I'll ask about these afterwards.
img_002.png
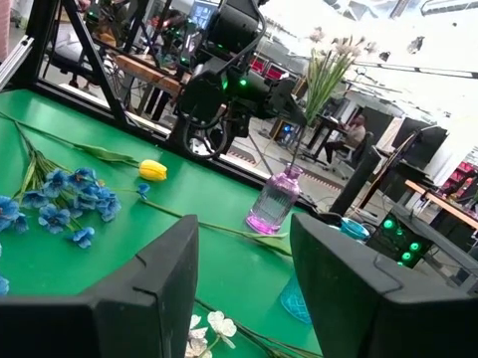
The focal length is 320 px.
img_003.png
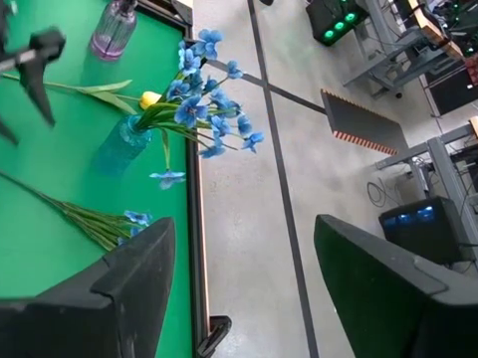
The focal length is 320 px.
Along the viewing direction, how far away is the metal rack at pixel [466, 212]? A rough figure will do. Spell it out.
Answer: two hundred forty-nine centimetres
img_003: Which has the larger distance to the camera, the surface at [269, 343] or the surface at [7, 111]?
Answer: the surface at [269, 343]
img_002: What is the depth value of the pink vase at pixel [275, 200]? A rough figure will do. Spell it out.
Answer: fifty-seven centimetres
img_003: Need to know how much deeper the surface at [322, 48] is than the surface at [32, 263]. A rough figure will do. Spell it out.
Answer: two hundred ninety-four centimetres
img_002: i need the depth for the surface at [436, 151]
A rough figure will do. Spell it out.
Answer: four hundred eight centimetres
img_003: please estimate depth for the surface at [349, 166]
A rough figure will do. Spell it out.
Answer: two hundred seventy-seven centimetres
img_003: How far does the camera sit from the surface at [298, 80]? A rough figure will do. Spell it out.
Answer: two hundred eighty centimetres
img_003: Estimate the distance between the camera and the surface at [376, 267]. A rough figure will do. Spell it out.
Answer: seven centimetres
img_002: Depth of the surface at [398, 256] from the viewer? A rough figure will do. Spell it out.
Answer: three hundred thirty-eight centimetres
